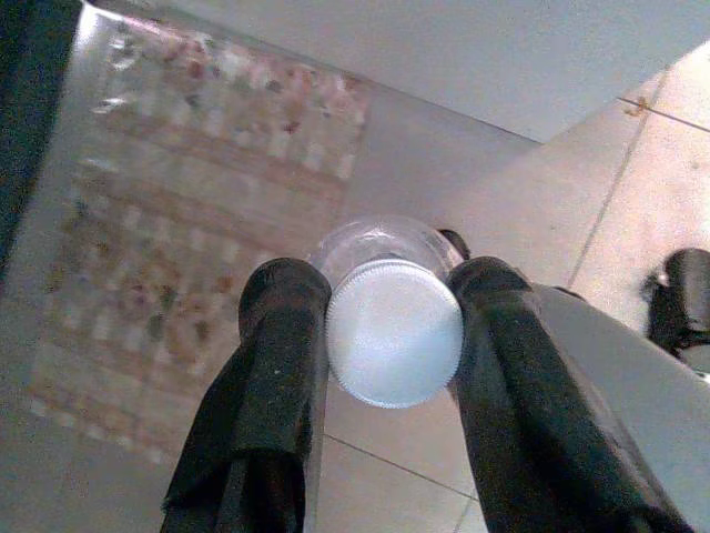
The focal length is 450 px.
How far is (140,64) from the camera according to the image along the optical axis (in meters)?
0.64

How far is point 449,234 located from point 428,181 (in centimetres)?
7.8

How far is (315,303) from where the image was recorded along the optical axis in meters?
0.08

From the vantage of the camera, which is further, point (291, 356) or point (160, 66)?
point (160, 66)

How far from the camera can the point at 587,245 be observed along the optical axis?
2.003 feet

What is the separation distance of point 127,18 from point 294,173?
0.32 metres

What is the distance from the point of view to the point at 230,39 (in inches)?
24.56

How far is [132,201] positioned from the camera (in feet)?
2.19

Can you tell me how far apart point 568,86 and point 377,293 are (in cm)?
40.9

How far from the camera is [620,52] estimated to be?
0.33 m

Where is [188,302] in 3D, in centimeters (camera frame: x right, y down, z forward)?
(-26.0, 5.9, 67.7)

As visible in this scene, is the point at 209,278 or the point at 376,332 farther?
the point at 209,278

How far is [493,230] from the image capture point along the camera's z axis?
2.028 feet

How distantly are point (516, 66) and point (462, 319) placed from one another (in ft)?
1.29

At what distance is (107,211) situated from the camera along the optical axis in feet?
2.21

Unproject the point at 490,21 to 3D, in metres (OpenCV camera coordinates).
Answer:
(0.100, -0.187, 0.351)
